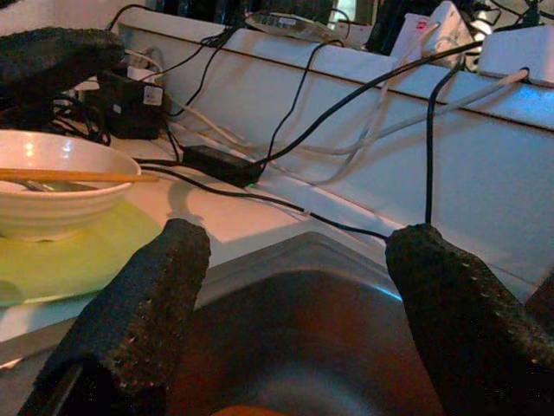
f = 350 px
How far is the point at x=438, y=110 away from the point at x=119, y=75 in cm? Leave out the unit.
55.5
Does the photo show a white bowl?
Yes
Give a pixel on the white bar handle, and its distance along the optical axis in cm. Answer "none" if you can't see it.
none
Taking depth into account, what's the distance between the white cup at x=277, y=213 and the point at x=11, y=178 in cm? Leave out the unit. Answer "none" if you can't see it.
none
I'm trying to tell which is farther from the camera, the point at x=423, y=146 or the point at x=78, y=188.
point at x=423, y=146
